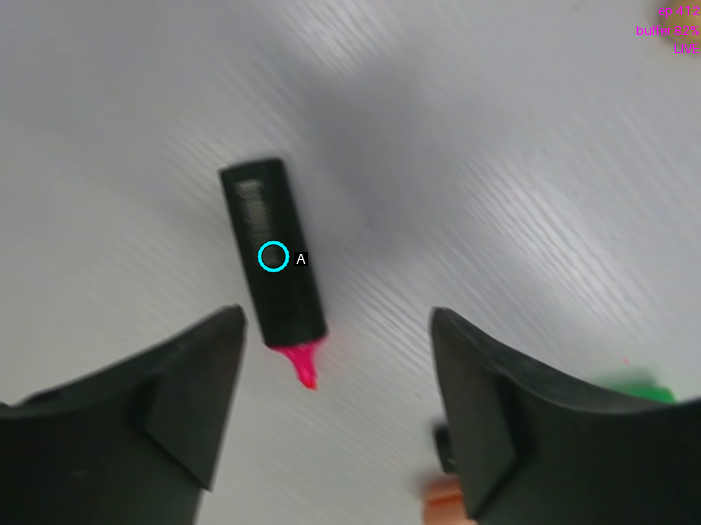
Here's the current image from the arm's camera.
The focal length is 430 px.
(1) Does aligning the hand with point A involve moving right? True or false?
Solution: False.
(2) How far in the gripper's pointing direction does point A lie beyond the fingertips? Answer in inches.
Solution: 0.9 inches.
